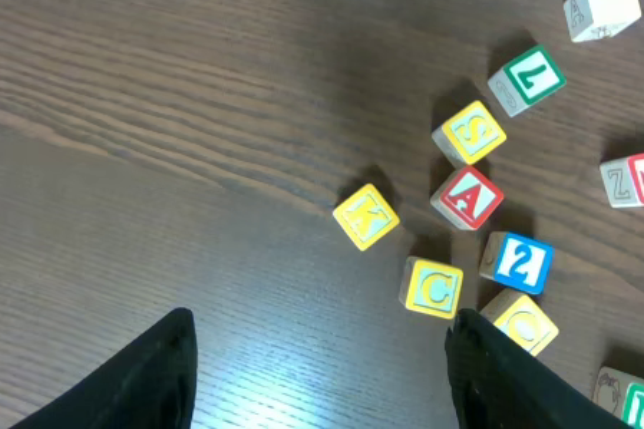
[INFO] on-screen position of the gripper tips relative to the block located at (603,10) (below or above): below
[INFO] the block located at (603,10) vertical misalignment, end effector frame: 35 mm up
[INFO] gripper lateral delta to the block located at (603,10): 180 mm to the right
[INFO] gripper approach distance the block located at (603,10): 234 mm
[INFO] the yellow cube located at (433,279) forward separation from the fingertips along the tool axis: 148 mm
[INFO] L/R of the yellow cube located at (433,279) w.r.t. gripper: right
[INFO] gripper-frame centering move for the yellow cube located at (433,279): 69 mm to the right / 106 mm down
